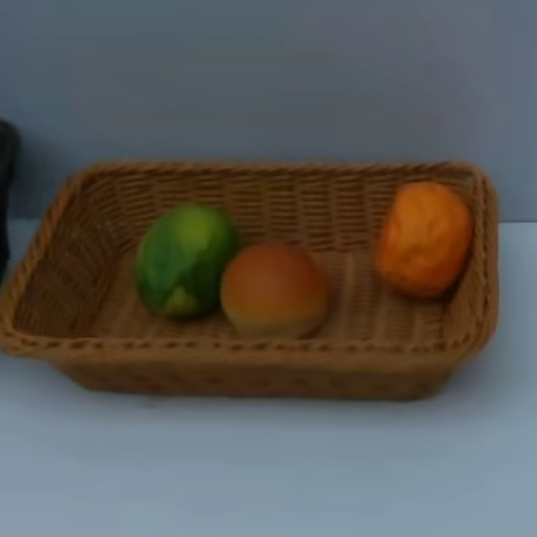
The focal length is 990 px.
Input: How much length does the light basket have? I need it in m. Tell me briefly.
Output: The longest measurement of the light basket is around 0.294 m.
Input: How far does the camera sit from the light basket? I need it in m. Tell me briefly.
Output: Looking through the camera, the light basket is about 0.550 m away.
